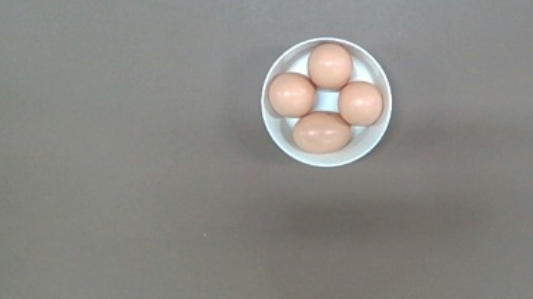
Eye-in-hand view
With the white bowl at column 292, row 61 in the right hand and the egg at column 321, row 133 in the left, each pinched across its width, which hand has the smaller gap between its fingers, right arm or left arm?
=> Left arm
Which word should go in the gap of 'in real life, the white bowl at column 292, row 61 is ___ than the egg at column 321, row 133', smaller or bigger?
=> Bigger
